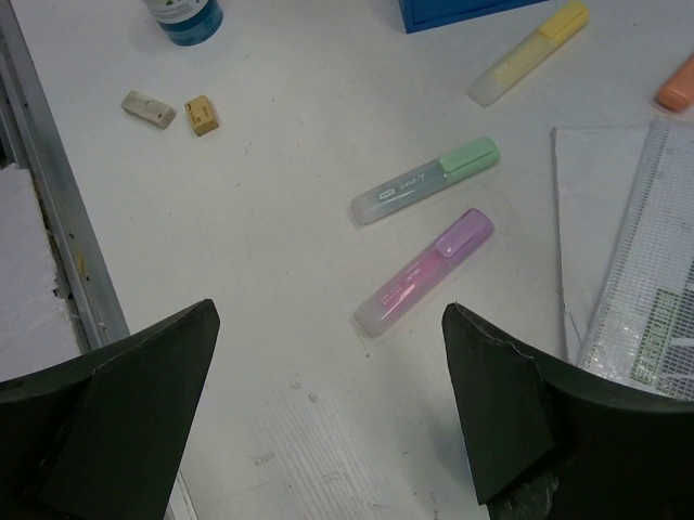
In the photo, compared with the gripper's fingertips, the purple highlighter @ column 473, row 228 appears higher.
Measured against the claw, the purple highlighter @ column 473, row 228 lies right.
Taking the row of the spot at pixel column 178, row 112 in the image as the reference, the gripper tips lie below it.
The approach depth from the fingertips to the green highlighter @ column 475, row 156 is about 182mm.
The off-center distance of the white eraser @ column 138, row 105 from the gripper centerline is 197mm left.
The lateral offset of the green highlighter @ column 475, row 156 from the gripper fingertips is 101mm right.
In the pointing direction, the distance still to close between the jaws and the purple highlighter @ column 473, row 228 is 128mm.
